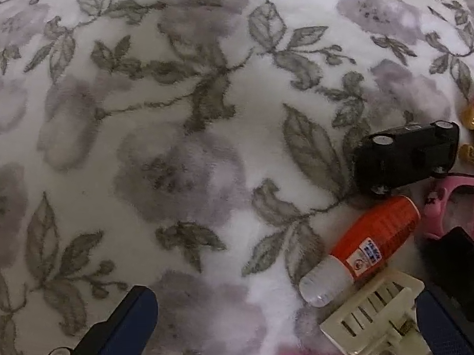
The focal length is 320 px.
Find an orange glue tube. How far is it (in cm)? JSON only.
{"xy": [381, 231], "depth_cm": 15.8}
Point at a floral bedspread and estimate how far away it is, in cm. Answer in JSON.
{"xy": [142, 85], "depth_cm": 16.9}
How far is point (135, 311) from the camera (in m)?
0.094
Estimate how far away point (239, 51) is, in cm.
18.5
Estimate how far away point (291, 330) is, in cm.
15.9
